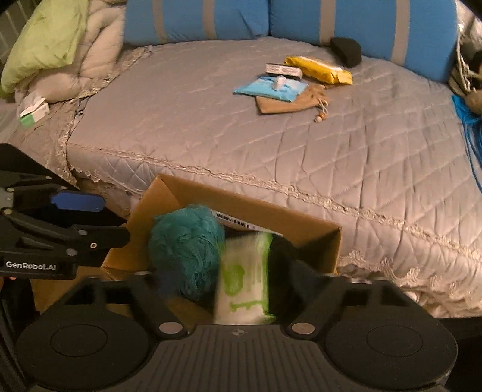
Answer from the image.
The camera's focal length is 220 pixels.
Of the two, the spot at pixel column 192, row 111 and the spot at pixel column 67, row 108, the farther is the spot at pixel column 67, row 108.
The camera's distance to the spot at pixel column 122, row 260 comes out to 28.0 cm.
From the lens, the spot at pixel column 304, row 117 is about 35.4 cm away.
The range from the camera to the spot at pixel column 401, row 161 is 28.0 cm.
